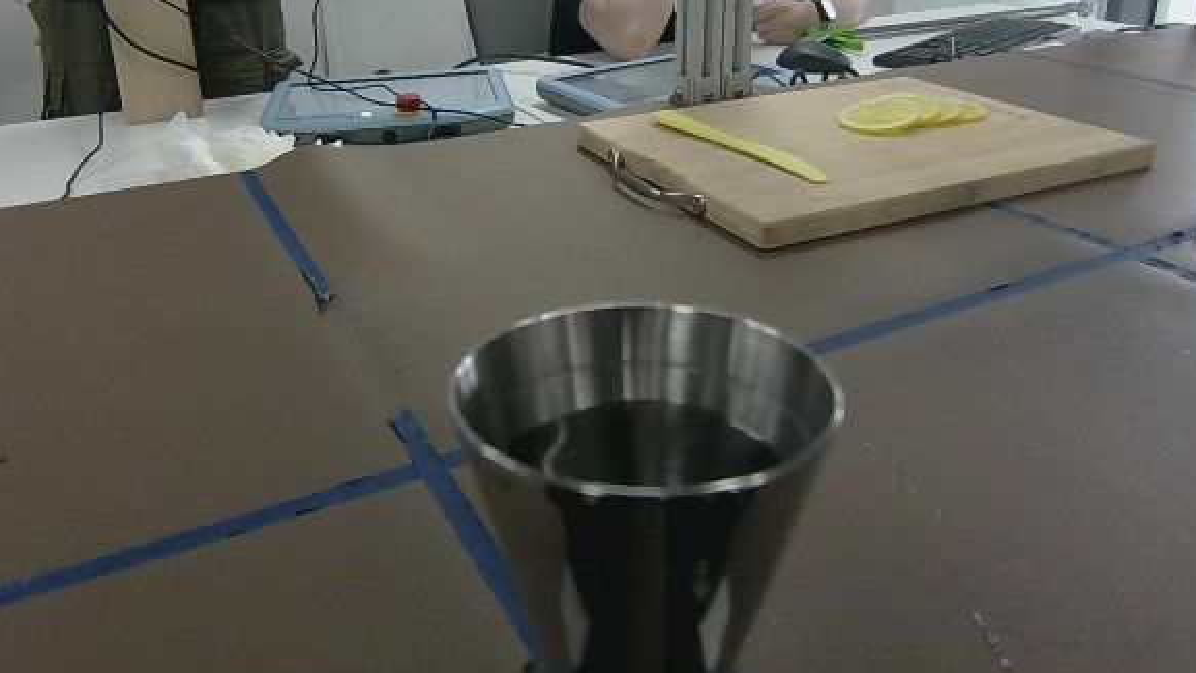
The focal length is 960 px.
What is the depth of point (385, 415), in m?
0.39
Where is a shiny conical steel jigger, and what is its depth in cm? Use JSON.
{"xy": [650, 504], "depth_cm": 17.0}
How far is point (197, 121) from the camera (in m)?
1.23
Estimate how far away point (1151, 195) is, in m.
0.61
